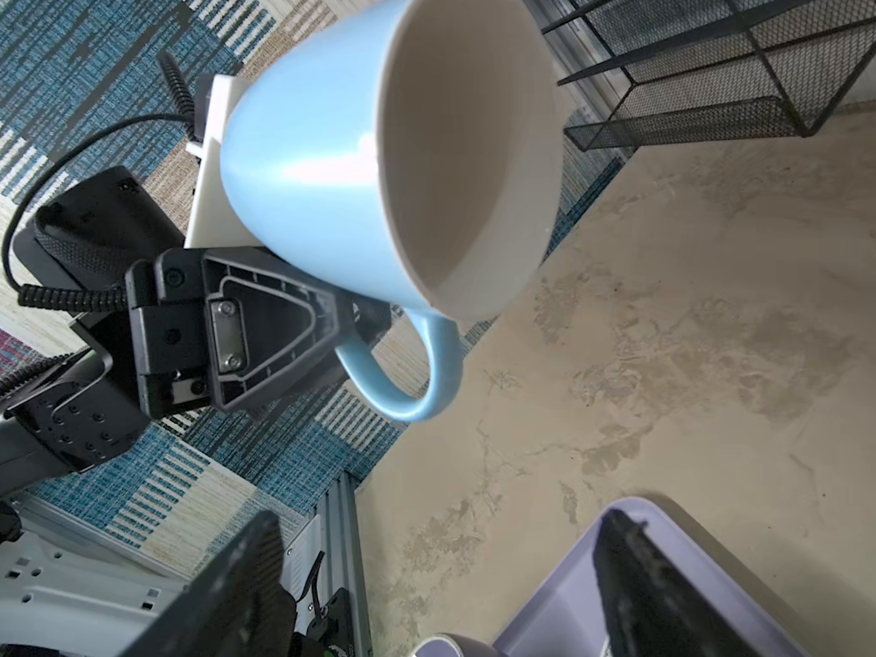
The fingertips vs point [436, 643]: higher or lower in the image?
Higher.

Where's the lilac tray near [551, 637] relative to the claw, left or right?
Right.

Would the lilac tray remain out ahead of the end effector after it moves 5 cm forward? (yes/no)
Yes.

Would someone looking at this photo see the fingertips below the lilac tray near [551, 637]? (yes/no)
No.

